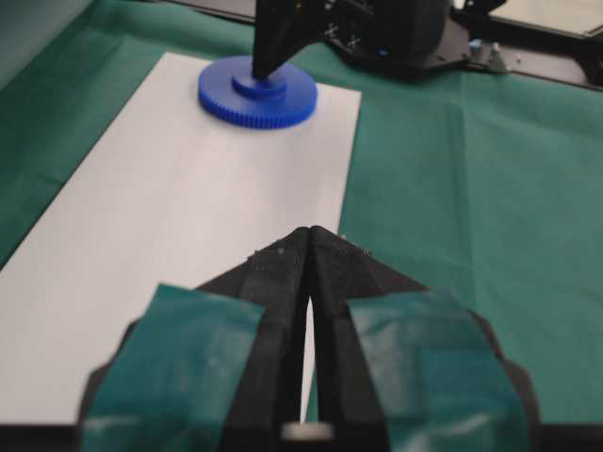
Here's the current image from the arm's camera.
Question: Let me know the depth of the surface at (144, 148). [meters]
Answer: 0.499 meters

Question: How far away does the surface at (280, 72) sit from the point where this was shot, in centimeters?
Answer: 58.7 centimeters

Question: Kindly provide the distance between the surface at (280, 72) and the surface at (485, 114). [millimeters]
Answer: 222 millimeters

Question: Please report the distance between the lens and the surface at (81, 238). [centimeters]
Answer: 41.0 centimeters

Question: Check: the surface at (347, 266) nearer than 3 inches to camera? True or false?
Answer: false

